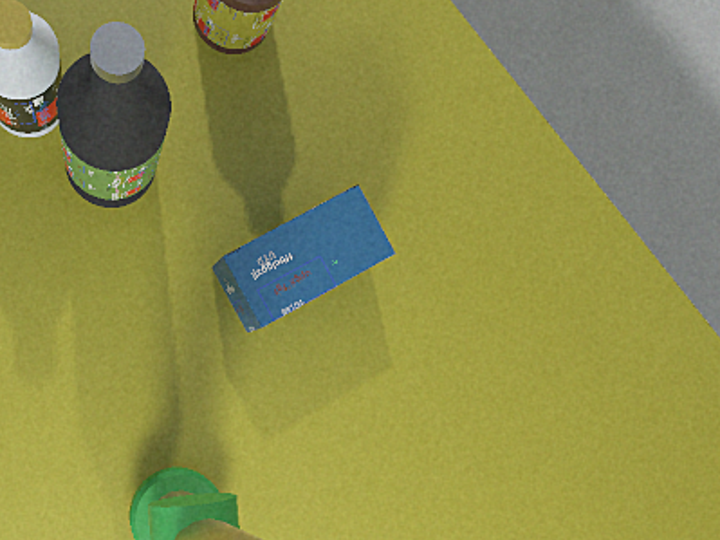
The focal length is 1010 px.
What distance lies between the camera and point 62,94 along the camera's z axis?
2.131ft

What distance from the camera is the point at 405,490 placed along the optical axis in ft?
2.888

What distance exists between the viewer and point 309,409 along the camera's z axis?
866mm

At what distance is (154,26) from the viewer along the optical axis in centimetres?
86.8

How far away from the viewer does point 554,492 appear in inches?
36.04

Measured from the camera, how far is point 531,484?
35.85 inches

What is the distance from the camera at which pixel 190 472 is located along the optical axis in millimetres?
803

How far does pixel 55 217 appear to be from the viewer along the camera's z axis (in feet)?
2.719

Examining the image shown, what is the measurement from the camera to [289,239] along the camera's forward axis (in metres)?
0.796
